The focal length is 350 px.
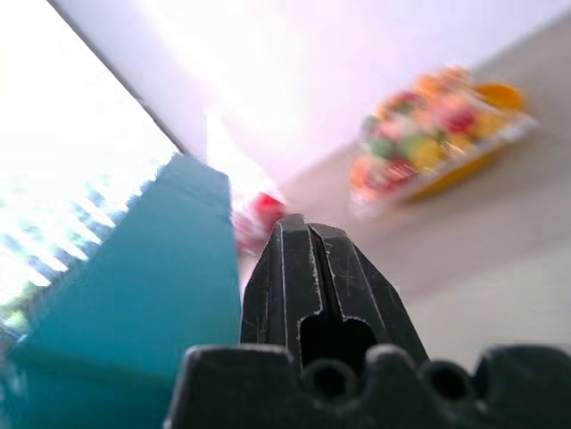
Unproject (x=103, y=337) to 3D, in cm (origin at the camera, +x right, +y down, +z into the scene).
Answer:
(-3.7, 2.5, 7.2)

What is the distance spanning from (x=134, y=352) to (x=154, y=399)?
1.1 centimetres

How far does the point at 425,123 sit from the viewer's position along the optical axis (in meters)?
0.33

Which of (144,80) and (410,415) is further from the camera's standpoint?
(144,80)

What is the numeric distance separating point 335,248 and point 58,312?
58 millimetres

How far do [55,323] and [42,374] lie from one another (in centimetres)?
1.0

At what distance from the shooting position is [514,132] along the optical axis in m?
0.28

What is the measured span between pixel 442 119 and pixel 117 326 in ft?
1.07

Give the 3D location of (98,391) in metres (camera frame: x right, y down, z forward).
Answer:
(-0.034, 0.033, 0.065)

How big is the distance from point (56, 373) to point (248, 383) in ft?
0.12

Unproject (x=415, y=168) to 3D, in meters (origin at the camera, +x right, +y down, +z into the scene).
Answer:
(0.117, -0.040, 0.310)

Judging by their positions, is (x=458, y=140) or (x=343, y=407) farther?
(x=458, y=140)

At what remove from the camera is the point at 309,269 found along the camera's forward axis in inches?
2.70

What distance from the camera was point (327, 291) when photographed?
66mm

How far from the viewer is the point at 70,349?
66 mm

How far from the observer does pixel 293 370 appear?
0.05 metres

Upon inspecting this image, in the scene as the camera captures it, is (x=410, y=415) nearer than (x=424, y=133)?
Yes

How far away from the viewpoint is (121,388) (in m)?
0.07

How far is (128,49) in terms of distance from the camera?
82.6cm

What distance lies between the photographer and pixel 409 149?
321 mm

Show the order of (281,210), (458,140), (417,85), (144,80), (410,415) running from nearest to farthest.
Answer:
1. (410,415)
2. (458,140)
3. (417,85)
4. (281,210)
5. (144,80)

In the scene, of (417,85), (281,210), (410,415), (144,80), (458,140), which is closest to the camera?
(410,415)
